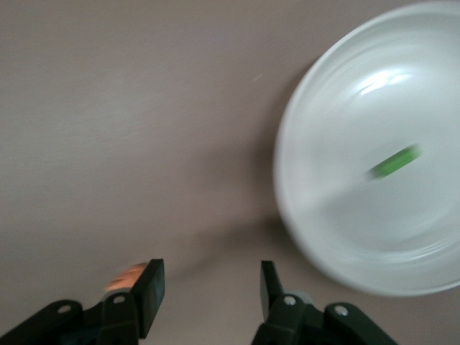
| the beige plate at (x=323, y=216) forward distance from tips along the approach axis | 5 cm |
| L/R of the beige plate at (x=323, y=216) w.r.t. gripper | Right |
